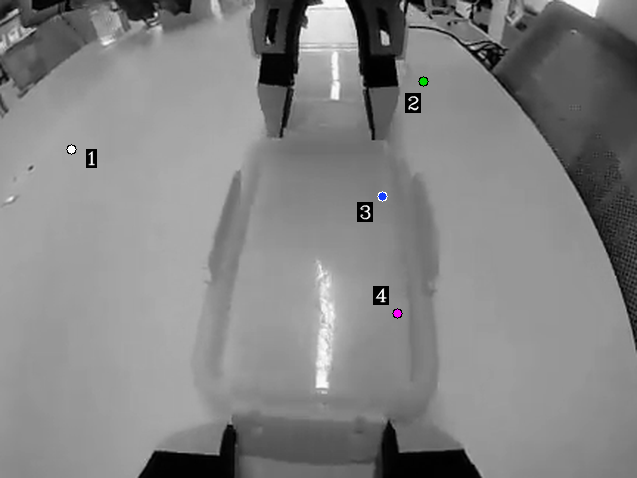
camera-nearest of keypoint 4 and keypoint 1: Keypoint 4.
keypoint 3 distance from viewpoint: 192 millimeters.
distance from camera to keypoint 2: 298 millimeters.
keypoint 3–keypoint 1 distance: 355 millimeters.
